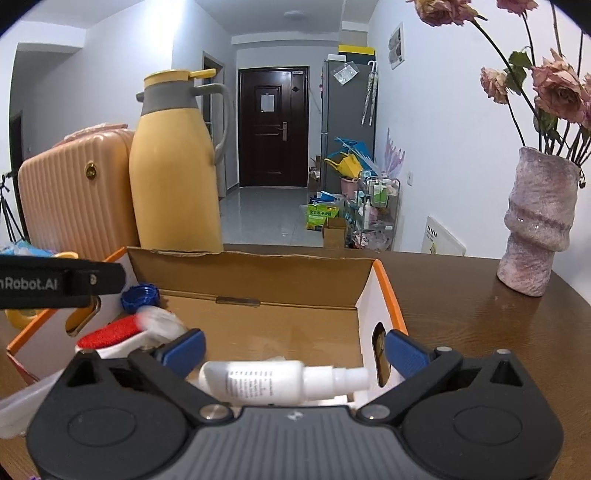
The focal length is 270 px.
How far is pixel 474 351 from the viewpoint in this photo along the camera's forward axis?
0.255 meters

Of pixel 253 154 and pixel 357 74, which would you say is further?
pixel 253 154

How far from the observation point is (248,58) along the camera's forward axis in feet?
11.561

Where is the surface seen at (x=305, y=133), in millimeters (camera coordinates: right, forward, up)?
(141, 4054, 2145)

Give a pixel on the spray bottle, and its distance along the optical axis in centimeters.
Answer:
(284, 382), 14.0 centimeters

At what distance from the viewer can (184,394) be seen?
0.061 meters

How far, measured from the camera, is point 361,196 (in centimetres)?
202.6

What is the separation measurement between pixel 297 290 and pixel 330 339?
73mm

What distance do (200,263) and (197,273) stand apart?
1.6cm

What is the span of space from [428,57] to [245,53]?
372.2 cm

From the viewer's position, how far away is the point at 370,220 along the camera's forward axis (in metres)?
1.918

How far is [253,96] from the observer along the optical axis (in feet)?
12.642

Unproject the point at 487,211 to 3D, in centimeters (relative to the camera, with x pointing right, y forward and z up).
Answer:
(67.6, 78.9, 19.4)

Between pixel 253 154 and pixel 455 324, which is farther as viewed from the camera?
pixel 253 154

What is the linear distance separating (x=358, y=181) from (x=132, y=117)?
7.560ft

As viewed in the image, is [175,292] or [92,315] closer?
[92,315]

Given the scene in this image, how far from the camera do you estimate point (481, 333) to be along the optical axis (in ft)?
0.923

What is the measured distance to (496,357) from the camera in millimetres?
72
